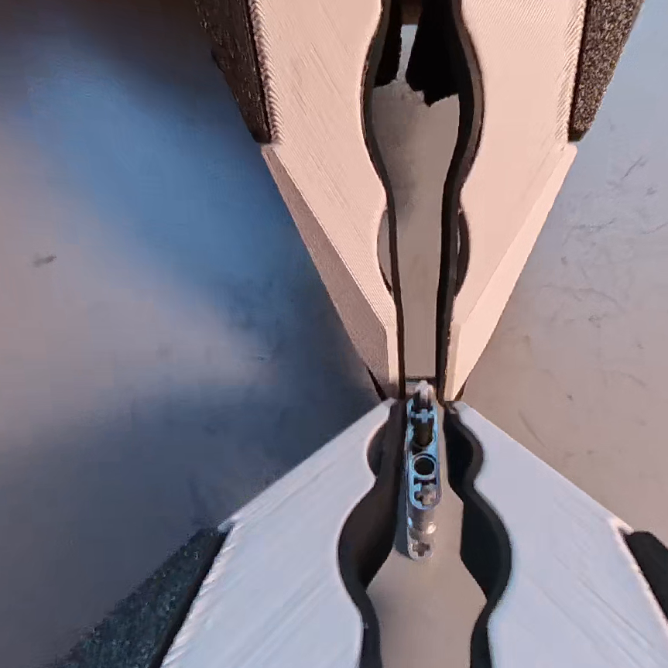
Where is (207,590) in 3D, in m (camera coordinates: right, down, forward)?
(-0.017, 0.035, 0.083)

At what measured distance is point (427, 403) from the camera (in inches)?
5.88

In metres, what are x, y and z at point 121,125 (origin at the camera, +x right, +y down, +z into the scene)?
(-0.067, -0.064, 0.244)

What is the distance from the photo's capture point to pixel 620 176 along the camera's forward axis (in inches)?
8.50

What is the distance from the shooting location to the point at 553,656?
0.07 metres

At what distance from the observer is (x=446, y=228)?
147mm

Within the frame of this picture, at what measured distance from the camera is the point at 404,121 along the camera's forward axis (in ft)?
0.77

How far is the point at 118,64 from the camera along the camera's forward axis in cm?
25.6

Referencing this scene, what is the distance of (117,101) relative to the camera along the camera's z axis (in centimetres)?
24.9

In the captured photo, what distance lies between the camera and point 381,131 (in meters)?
0.23

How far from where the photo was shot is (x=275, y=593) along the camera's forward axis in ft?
0.27

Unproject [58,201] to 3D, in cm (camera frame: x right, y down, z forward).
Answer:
(-8.5, -3.8, 23.3)
